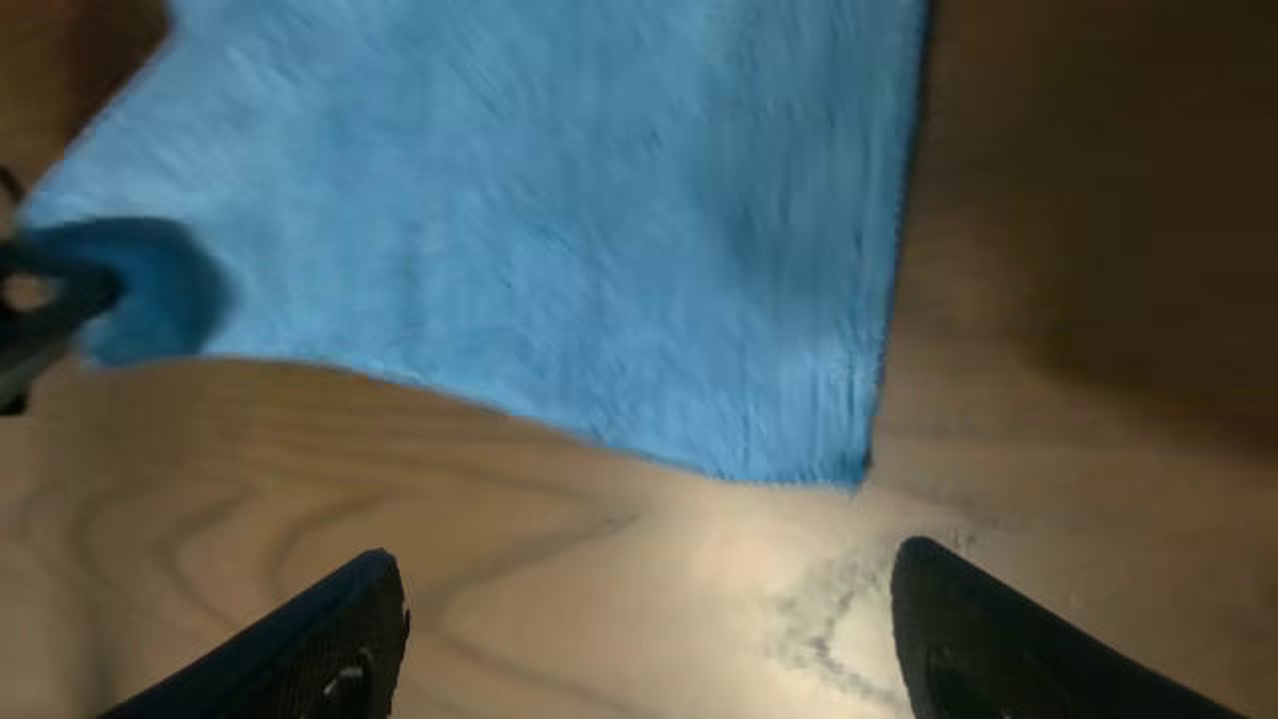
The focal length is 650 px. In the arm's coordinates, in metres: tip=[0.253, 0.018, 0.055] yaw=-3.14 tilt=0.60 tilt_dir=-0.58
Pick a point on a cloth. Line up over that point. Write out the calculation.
Cloth: pixel (526, 206)
Where the gripper would land: (778, 473)
Offset right in the picture ≈ -0.076 m
Offset up in the picture ≈ 0.067 m
Picture right, in the arm's axes = (cos(yaw), sin(yaw)) = (cos(-3.14), sin(-3.14)) = (-1.000, -0.002)
Picture up, in the arm's axes = (-sin(yaw), cos(yaw)) = (0.002, -1.000)
Move = offset right × picture right + offset up × picture up = -0.076 × (-1.000, -0.002) + 0.067 × (0.002, -1.000) = (0.076, -0.067) m
New position = tip + move = (0.253, 0.018) + (0.076, -0.067) = (0.329, -0.049) m
Length of the move = √(0.076² + (-0.067)²) = 0.101 m
Already lined up (within 0.02 m)? 0.101 ≥ 0.02, so no
